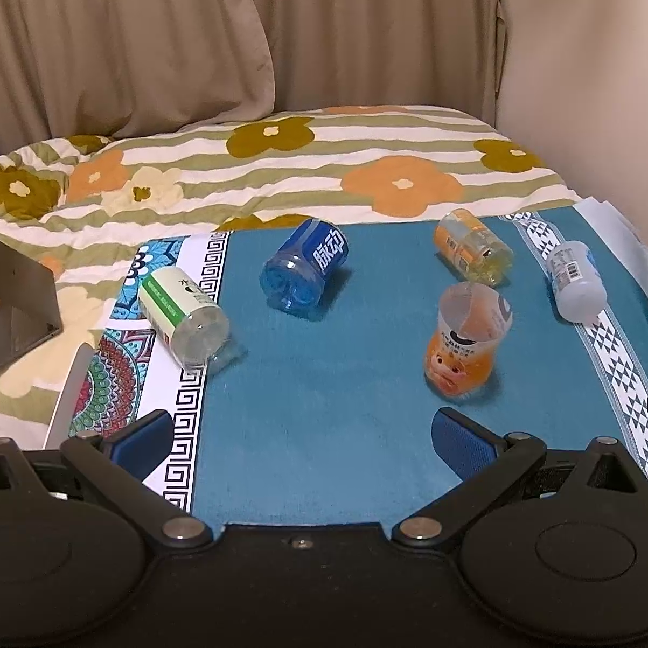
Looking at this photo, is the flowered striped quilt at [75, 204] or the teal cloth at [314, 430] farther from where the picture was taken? flowered striped quilt
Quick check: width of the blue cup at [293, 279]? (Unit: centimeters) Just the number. 5.5
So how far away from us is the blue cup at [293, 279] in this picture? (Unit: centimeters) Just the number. 37.5
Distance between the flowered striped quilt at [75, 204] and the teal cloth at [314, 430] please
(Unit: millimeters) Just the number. 1059
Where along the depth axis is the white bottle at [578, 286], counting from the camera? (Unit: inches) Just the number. 13.2
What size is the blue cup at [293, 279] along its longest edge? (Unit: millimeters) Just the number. 102
